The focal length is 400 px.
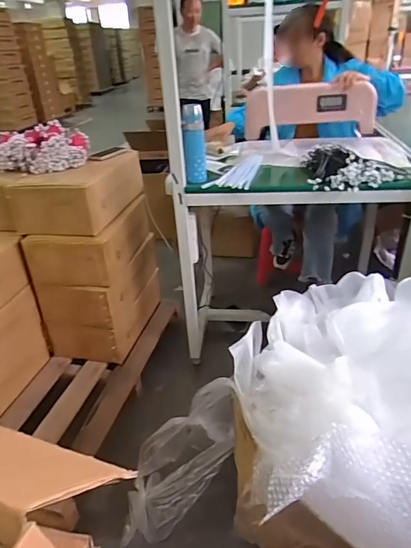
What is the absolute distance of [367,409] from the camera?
0.683m

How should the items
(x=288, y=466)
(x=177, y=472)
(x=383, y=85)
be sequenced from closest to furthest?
(x=288, y=466) → (x=177, y=472) → (x=383, y=85)

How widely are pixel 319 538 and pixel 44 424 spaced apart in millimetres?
1003

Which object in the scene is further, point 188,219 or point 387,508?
point 188,219

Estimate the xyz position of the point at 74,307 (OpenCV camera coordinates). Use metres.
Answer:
(-0.547, 0.139, 1.671)

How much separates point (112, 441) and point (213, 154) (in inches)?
44.63

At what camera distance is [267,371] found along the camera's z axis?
0.857m

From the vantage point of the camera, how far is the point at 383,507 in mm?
543

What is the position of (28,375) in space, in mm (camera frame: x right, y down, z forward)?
(-641, 368, 1448)

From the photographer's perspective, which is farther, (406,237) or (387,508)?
(406,237)

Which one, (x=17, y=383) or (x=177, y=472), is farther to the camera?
(x=17, y=383)

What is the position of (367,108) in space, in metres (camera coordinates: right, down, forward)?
(0.606, -0.616, 1.489)

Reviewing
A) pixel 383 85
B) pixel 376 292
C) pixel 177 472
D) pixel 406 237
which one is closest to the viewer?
pixel 376 292

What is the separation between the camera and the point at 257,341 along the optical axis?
88.8cm

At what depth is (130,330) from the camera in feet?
5.247

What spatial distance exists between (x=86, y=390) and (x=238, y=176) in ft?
3.057

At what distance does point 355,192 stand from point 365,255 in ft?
2.386

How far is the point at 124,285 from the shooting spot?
1.505 metres

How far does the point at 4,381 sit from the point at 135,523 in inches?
24.35

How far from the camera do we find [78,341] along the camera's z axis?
169.0cm

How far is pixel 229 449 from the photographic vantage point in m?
1.097

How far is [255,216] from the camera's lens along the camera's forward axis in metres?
1.920

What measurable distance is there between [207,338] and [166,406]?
0.396m
